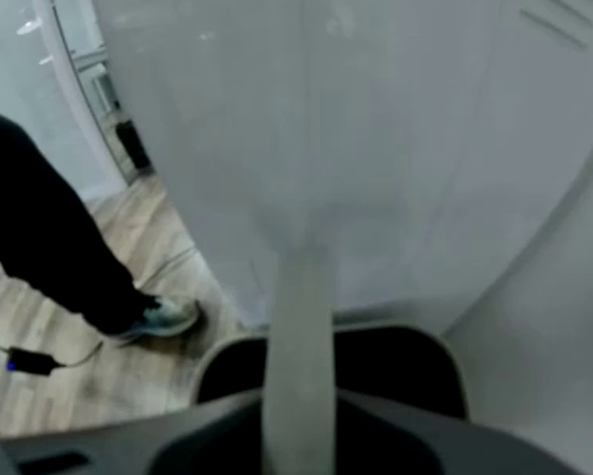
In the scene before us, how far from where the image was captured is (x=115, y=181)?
1.08 m

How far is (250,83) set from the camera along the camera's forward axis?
9.0cm

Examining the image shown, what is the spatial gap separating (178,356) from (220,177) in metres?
0.53

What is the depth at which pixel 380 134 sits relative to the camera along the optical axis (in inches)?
4.10

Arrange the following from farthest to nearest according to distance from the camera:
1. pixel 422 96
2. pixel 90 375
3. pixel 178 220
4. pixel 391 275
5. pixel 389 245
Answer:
pixel 178 220, pixel 90 375, pixel 391 275, pixel 389 245, pixel 422 96

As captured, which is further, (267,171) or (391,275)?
(391,275)

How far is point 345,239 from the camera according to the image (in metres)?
0.15

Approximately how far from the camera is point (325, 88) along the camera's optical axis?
0.09 metres

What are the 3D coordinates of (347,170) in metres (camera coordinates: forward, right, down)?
(0.118, 0.025, -0.034)

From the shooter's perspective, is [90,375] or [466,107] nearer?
[466,107]

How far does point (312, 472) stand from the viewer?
0.05 meters

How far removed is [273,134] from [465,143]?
0.309 ft

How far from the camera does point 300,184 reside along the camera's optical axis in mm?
125

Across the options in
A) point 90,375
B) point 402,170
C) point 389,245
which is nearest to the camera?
point 402,170

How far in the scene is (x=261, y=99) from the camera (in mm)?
95

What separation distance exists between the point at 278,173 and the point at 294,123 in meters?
0.03

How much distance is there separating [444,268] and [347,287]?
0.08 meters

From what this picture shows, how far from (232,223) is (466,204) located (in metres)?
0.15

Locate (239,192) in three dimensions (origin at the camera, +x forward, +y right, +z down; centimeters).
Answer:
(12.8, -3.1, -2.5)

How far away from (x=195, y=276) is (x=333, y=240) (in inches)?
23.68

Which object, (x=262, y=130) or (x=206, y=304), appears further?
(x=206, y=304)

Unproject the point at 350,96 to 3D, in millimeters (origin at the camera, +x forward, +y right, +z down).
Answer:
(93, 22, -59)

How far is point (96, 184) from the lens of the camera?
42.04 inches
